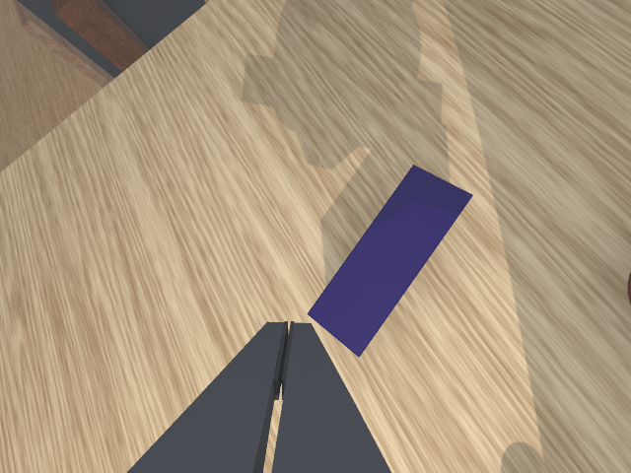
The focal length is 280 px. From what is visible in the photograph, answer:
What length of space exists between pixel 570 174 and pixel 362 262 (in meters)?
0.152

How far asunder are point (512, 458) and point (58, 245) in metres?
0.410

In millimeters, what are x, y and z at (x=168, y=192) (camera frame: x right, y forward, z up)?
(-138, 266, 41)

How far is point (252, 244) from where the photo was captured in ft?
0.758

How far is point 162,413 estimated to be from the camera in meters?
0.220

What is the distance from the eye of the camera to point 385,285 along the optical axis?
14.5 cm

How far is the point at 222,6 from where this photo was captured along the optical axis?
303mm

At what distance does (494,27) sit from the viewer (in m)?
0.217

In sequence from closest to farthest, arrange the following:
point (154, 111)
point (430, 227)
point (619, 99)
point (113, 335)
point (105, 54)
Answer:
point (430, 227) → point (619, 99) → point (113, 335) → point (154, 111) → point (105, 54)

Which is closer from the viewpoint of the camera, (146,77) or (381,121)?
(381,121)

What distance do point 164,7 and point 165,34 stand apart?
102 mm

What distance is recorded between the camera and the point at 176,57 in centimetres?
30.4

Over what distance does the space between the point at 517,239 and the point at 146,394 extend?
29.5 cm

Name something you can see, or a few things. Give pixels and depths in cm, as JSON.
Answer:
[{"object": "block", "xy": [388, 258], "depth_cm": 14.8}]

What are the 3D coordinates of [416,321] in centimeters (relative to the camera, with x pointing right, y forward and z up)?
(6.6, 18.7, -5.6)

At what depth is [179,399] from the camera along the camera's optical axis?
219 mm

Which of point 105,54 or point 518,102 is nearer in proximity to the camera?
point 518,102

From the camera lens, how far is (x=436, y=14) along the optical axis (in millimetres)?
233
